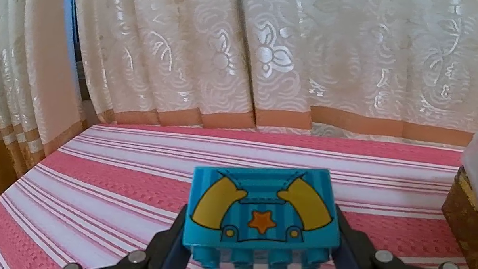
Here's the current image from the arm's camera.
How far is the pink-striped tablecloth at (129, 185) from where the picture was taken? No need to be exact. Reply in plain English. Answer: Around 276 mm.
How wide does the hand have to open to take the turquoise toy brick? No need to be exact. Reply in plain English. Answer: About 42 mm, judging by the image.
